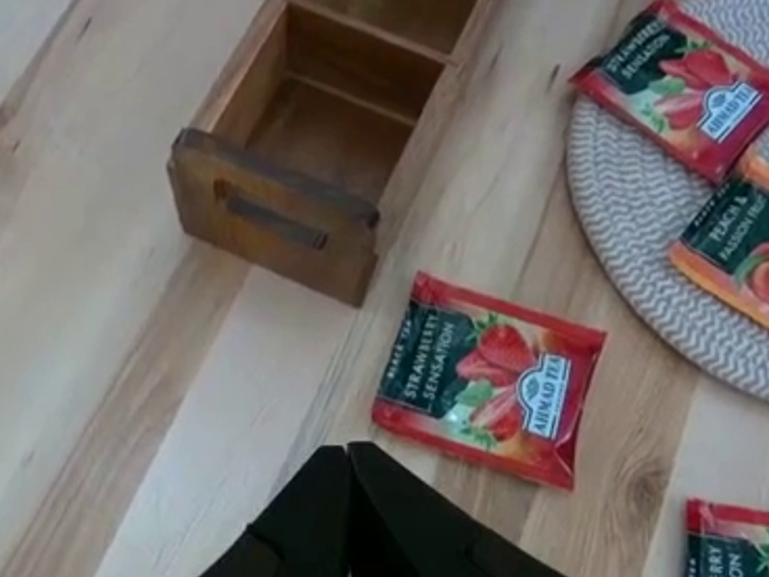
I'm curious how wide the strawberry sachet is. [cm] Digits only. 7.3
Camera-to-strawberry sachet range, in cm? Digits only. 25.0
